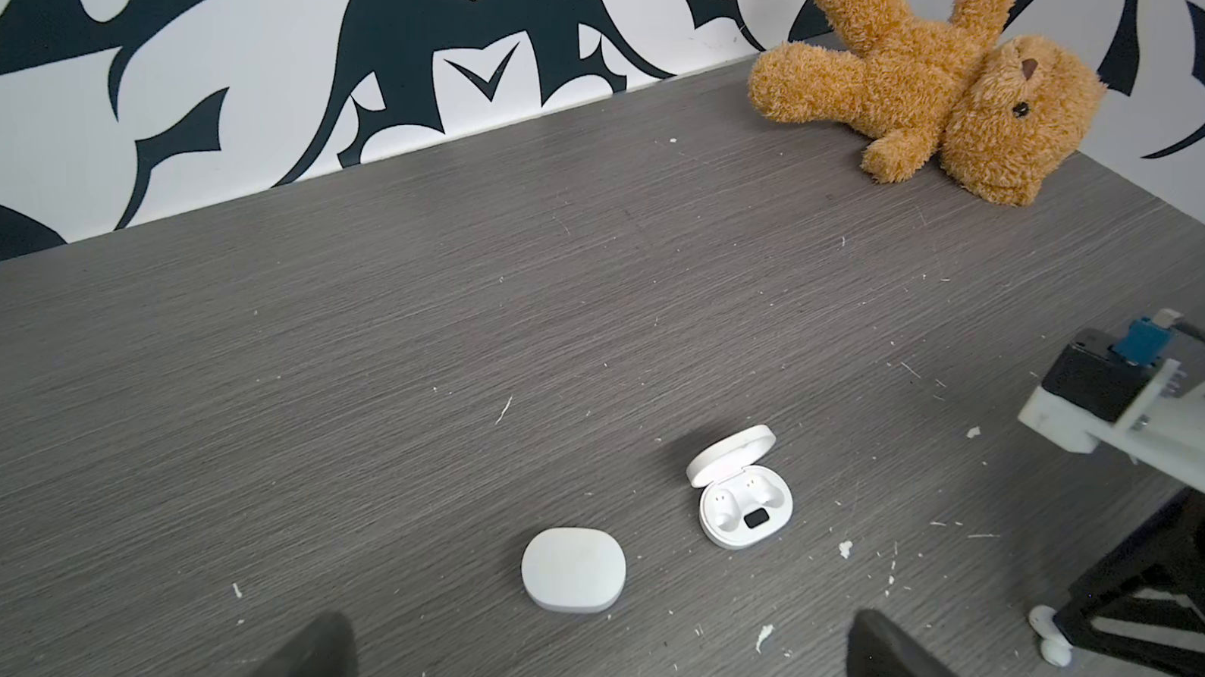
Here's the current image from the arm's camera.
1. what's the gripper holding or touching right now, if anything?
It doesn't appear to be holding or touching anything.
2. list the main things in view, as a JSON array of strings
["orange-brown teddy bear", "open white earbud case", "closed white rounded case", "white and black mechanical part with a blue connector", "dark wood-grain surface", "black and white patterned wall"]
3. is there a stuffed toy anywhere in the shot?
Yes, there's one at the top right.
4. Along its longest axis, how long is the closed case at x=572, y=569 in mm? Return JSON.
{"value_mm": 60}
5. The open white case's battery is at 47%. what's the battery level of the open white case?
47%
